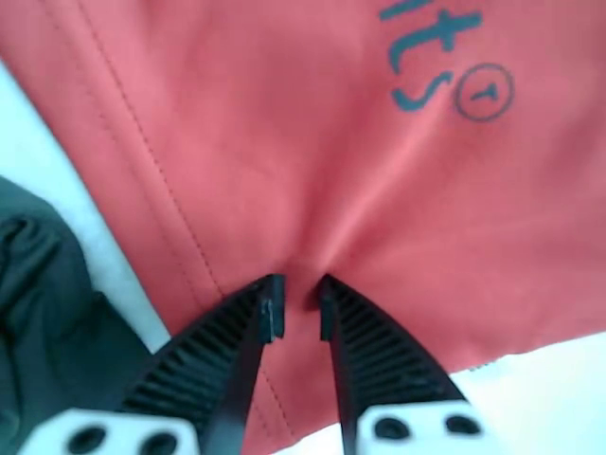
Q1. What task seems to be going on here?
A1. The gripper seems to be handling a piece of cloth, perhaps to pick it up or fold it.

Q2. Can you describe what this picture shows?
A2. A black two-fingered gripper is over red fabric with dark lettering and a stitched hem, with a dark piece of fabric to the left on a pale surface.

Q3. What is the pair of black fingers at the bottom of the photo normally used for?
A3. They are normally used for gripping and picking things up.

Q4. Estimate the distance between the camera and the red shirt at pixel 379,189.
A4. 0.105 metres

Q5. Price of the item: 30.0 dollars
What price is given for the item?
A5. The price given is 30.0 dollars.

